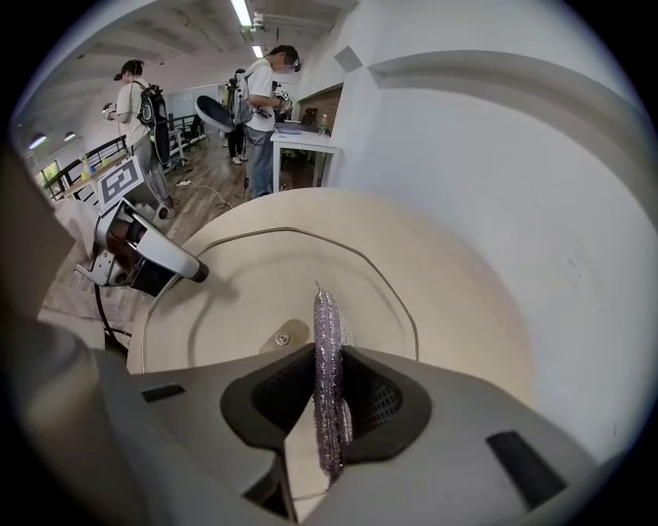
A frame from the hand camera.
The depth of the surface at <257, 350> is 17.2 cm.
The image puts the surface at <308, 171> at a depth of 242.1 cm.
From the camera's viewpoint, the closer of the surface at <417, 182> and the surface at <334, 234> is the surface at <334, 234>.
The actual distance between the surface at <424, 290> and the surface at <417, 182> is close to 73.9 cm.
